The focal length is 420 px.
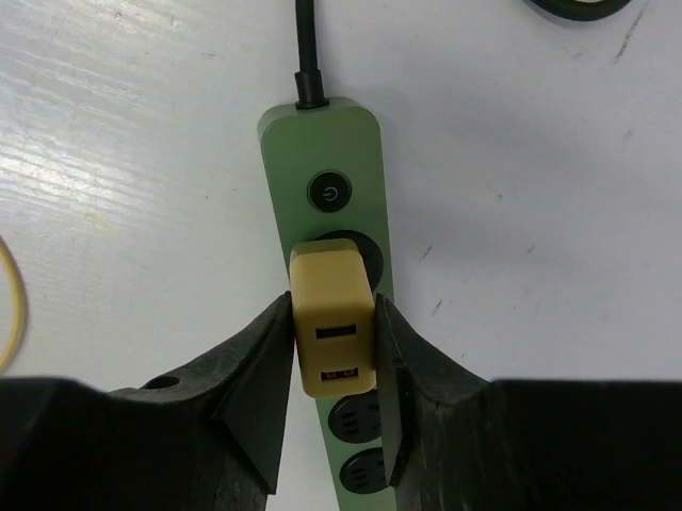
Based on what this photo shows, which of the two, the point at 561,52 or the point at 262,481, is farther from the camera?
the point at 561,52

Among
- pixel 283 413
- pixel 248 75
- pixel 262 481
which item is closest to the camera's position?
pixel 262 481

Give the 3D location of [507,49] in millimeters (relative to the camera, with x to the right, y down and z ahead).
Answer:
(69, -88, 180)

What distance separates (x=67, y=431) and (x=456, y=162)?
19.0 centimetres

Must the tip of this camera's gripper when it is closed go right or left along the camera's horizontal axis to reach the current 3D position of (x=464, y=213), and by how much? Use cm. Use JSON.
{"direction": "right", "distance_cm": 6.3}

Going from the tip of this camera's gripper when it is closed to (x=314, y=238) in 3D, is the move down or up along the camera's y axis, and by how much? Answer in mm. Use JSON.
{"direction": "up", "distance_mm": 24}

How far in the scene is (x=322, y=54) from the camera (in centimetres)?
16.5

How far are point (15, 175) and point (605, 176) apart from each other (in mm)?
273

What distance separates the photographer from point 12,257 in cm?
17.5

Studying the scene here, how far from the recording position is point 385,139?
18.7cm

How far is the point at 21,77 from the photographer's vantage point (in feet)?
0.486

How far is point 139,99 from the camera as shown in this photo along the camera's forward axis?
0.159 m

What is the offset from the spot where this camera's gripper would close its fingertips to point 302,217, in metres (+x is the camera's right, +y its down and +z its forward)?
(-0.013, -0.032, 0.013)

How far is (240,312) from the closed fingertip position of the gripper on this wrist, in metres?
0.079

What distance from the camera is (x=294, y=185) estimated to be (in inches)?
6.19

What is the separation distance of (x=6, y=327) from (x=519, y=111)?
25.4 centimetres

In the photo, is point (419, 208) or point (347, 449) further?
point (347, 449)

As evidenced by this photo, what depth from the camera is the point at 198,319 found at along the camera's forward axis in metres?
0.207

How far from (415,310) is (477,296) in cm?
3.8

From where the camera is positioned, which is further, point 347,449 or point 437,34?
point 347,449

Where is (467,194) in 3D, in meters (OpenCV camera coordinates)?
(0.058, -0.029, 0.208)

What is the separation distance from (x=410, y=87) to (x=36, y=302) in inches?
7.50

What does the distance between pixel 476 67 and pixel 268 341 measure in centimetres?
15.0

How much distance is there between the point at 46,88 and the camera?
15.1cm

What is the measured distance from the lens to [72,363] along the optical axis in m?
0.202

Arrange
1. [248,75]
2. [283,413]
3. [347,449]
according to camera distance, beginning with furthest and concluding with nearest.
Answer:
[347,449] > [248,75] > [283,413]

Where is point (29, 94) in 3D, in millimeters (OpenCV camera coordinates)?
(-117, -58, 151)
